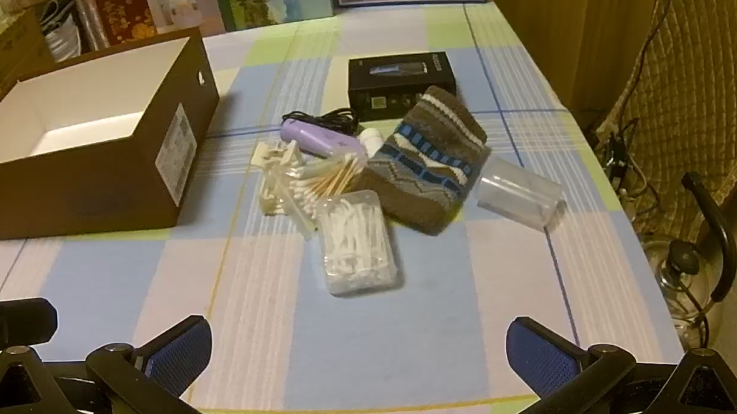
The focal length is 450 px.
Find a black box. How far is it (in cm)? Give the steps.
Position in the image: (400, 79)
Edge pixels: (347, 91), (455, 80)
Apparent size = √((455 − 347)² + (91 − 80)²) = 109 px
Actual size ≈ 12.6 cm
Depth = focal length × actual size / apparent size = 450 × 12.6 / 109 = 52.0 cm
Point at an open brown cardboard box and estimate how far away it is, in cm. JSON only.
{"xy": [78, 181], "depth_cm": 39.0}
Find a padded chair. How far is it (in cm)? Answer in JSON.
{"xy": [722, 79], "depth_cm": 59.1}
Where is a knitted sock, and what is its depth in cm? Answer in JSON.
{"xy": [430, 163], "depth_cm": 43.2}
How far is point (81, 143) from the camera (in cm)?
58.0
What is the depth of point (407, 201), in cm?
40.7
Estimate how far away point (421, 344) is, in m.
0.328
